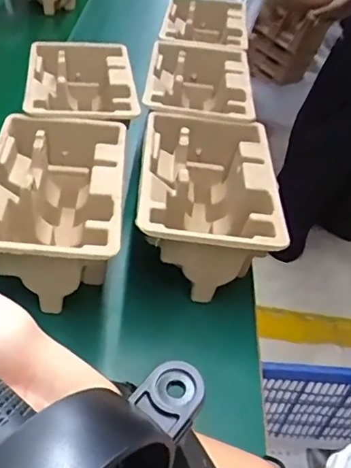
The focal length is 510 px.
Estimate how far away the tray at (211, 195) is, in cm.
59.5
